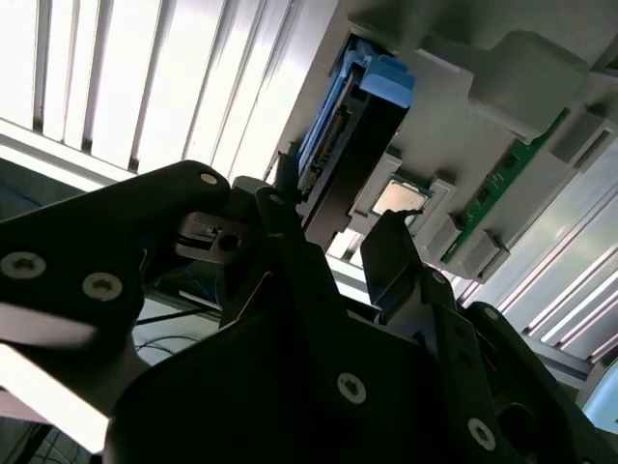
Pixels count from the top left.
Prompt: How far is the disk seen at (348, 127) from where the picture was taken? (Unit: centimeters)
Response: 13 cm

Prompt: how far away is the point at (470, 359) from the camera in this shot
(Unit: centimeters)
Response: 8 cm

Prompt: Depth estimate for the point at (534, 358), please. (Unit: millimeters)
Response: 102 mm

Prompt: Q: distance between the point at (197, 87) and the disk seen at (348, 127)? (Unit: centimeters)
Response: 19 cm

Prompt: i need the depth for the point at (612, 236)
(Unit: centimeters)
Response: 31 cm

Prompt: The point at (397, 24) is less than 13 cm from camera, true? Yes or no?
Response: No

